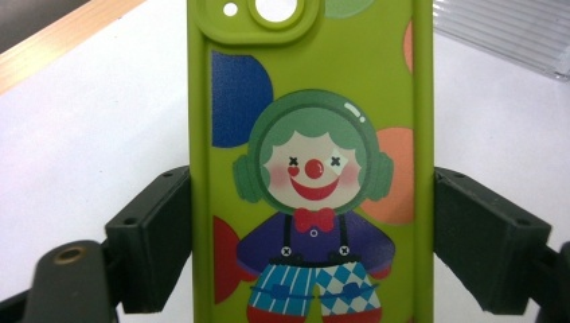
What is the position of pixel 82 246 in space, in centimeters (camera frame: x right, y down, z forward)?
(-4.4, 1.9, 6.3)

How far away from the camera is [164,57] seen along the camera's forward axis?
0.853 feet

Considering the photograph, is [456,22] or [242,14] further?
[456,22]

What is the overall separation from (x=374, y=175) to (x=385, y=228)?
0.02 metres

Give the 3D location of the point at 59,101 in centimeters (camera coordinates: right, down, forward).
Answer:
(-18.9, -5.0, 24.3)

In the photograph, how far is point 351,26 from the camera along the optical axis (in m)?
0.07

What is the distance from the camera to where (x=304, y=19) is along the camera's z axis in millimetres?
74

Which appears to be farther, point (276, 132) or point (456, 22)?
point (456, 22)

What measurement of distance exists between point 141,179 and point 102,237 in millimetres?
43

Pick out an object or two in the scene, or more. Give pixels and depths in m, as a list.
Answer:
- tray (504, 34): 0.239 m
- case (309, 162): 0.077 m

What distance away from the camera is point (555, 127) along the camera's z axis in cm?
19.9

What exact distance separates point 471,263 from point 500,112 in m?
0.19

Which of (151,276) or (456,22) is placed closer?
(151,276)

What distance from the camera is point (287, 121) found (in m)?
0.08

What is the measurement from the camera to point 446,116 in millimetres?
208

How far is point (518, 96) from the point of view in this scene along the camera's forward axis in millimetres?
213

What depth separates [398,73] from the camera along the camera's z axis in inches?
2.99

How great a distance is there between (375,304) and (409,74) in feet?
0.21
